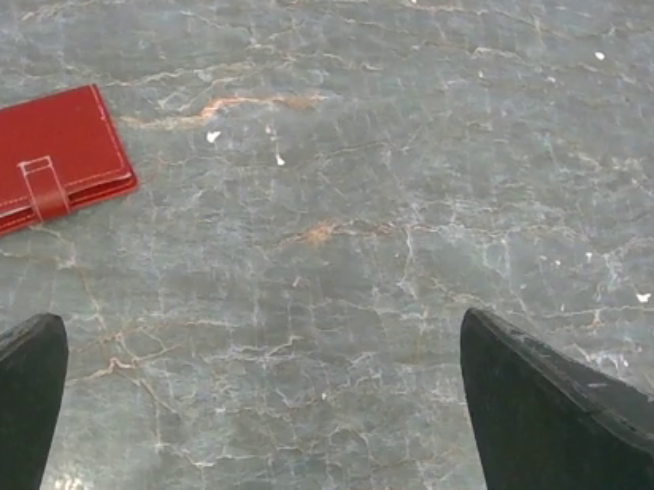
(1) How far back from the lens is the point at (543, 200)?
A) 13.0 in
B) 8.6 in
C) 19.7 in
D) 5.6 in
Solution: C)
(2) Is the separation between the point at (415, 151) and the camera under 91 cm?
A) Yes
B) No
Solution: A)
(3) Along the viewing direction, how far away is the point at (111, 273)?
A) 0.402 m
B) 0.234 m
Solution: A)
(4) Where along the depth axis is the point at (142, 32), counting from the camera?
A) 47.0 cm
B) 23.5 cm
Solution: A)
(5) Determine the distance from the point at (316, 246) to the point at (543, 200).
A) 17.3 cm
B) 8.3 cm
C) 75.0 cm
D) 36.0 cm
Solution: A)
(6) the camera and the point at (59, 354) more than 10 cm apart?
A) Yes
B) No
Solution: A)
